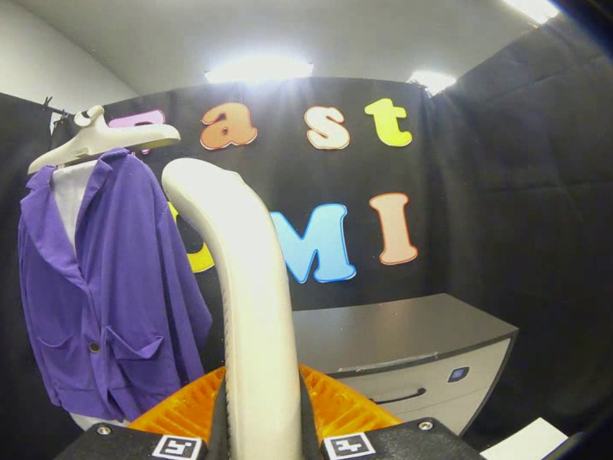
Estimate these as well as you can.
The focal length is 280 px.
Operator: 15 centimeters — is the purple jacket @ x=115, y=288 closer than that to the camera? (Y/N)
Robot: N
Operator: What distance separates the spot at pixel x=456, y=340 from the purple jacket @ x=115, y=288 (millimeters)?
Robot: Around 553 millimeters
